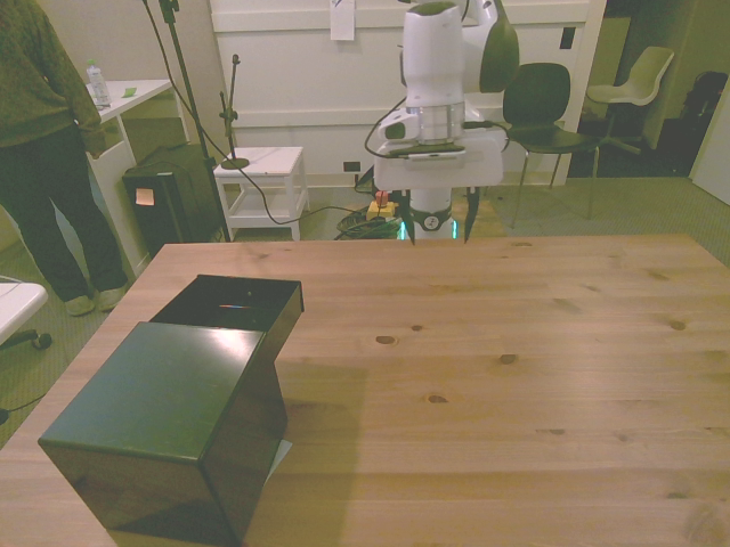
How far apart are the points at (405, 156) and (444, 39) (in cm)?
16.7
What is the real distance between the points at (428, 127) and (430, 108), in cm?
2.5
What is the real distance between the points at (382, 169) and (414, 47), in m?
0.175
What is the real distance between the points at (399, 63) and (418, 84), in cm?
7.9
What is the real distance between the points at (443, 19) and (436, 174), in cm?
20.6
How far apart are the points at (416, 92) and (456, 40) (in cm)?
8.1
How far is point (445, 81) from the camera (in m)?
0.608
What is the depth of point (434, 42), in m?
0.586
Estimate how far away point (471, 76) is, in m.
0.674
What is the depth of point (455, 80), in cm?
61.4
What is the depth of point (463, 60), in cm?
61.3
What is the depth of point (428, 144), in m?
0.656
